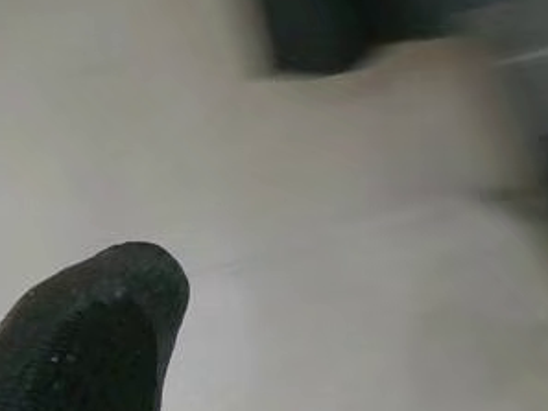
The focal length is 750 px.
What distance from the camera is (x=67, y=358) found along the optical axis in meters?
0.074

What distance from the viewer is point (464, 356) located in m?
0.905

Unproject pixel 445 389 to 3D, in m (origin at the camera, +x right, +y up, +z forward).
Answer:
(0.203, -0.216, 0.885)

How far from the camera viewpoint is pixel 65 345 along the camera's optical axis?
75 mm

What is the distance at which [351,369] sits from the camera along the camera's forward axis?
0.923 meters

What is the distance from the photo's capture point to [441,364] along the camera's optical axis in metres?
0.905

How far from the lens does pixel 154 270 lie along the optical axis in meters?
0.097

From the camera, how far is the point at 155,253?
103 millimetres

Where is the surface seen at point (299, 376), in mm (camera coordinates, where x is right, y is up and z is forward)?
(35, -206, 932)

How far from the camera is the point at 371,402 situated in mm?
894

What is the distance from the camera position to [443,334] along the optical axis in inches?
36.52
